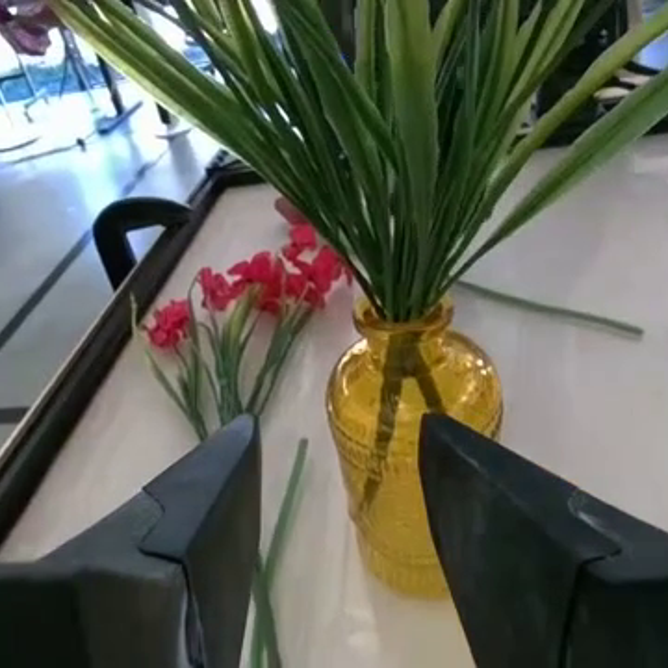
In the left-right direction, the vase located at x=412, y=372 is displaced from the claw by 32 mm right.
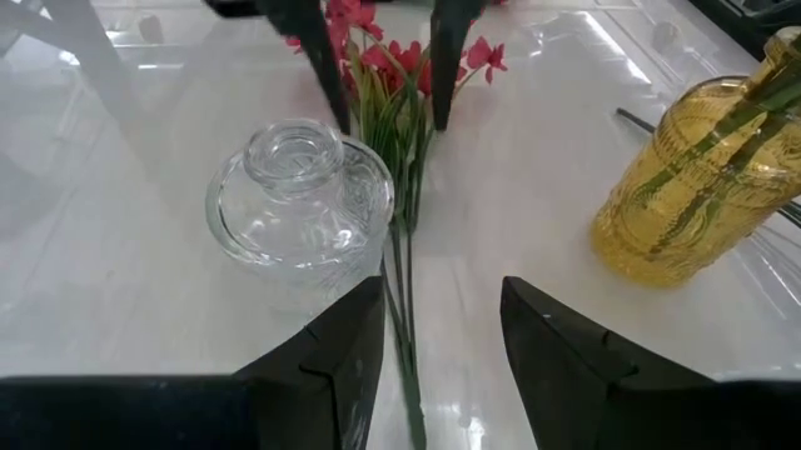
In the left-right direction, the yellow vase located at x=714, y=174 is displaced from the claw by 125 mm right.
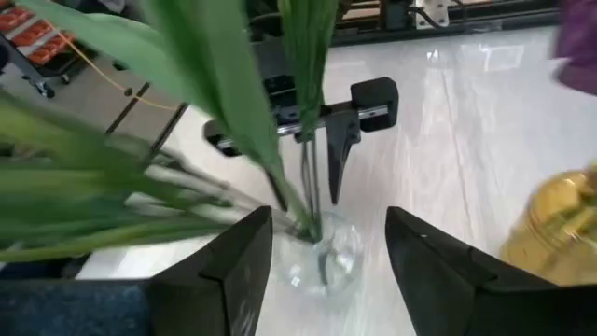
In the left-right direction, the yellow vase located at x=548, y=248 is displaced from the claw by 159 mm right.
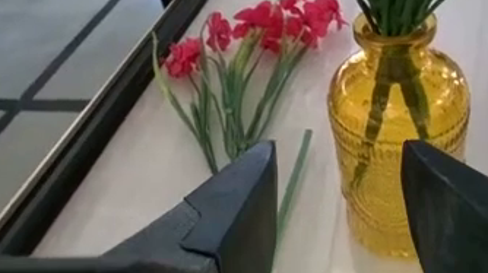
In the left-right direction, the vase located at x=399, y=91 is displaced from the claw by 31 mm right.
